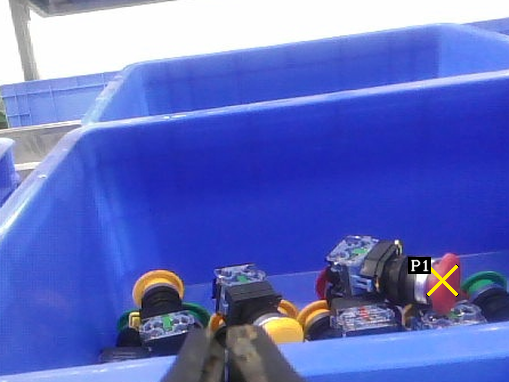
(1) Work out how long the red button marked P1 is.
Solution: At its longest, the red button marked P1 measures roughly 0.037m.
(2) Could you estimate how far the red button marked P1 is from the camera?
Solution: The range from the camera to the red button marked P1 is 0.343m.
